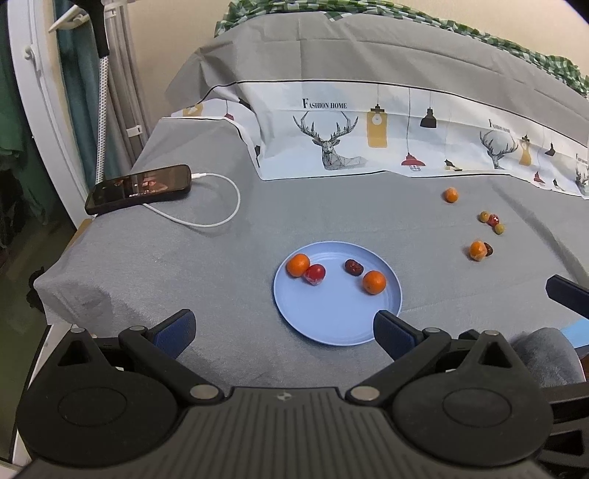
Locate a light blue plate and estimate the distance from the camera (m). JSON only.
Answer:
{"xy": [331, 321], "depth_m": 0.385}

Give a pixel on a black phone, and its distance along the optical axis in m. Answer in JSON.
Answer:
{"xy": [140, 188], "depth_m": 0.339}

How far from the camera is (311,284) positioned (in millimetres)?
431

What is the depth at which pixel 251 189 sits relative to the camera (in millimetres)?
571

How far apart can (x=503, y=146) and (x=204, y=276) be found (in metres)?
0.99

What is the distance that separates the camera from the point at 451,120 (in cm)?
66.4

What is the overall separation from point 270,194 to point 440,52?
67.3cm

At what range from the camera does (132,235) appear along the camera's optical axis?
0.966ft

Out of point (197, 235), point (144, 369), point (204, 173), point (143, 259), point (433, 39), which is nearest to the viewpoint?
point (144, 369)

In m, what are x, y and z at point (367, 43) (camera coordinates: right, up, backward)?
(0.223, 0.560, -0.583)

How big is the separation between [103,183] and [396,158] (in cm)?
73.0

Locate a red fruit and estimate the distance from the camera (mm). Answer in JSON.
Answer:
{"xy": [315, 273], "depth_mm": 419}

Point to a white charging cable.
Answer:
[238,198]

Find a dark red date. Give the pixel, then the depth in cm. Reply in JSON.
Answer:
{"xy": [353, 266], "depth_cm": 44.2}

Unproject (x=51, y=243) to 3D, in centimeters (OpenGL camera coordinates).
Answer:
(-101.2, 1.1, -85.6)

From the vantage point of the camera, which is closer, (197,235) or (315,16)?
(197,235)

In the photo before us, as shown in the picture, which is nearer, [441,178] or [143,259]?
[143,259]

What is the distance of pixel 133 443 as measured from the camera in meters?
0.04

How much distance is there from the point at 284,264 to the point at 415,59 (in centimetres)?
69.1

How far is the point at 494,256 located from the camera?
18.28 inches

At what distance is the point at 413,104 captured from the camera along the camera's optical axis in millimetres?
658

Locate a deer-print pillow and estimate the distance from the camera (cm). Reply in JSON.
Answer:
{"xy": [405, 136], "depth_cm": 72.0}

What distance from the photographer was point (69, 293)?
0.24m
